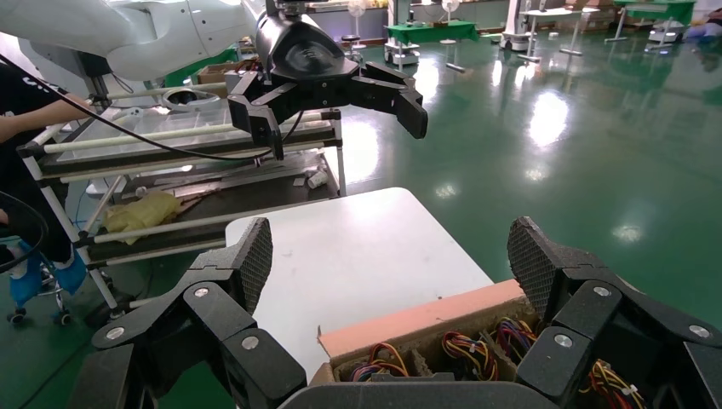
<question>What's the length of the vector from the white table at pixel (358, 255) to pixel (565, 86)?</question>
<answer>4.53 m</answer>
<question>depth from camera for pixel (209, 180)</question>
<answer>1.73 m</answer>
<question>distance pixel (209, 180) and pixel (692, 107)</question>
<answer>4.57 m</answer>
